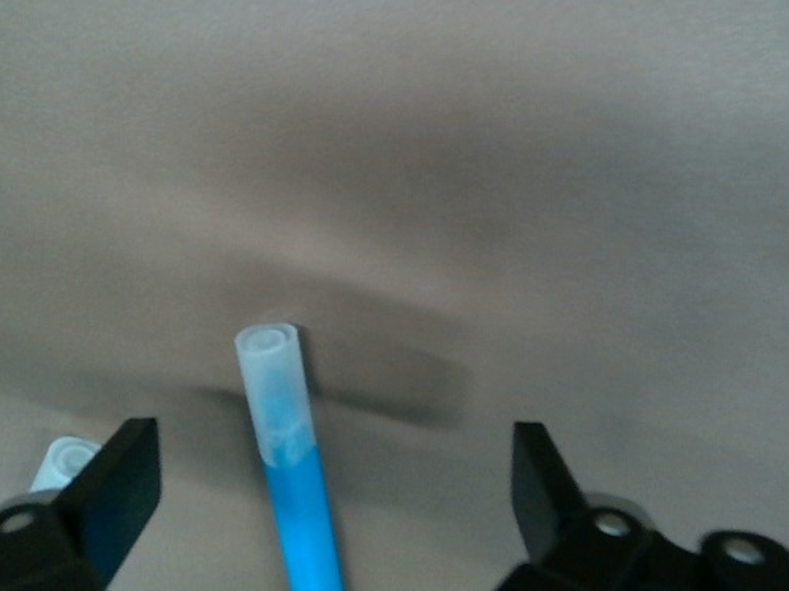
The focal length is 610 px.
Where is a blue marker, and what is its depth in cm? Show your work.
Location: (298, 500)
Edge pixels: (263, 465), (319, 455)
Size in the image = √((319 - 263)² + (465 - 455)²) = 57 px
Physical size ≈ 1.5 cm
Depth = focal length × physical size / size in the image = 610 × 1.5 / 57 = 16.1 cm
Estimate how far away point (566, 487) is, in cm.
11.8
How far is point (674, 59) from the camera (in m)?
0.132
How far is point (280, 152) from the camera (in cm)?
14.0
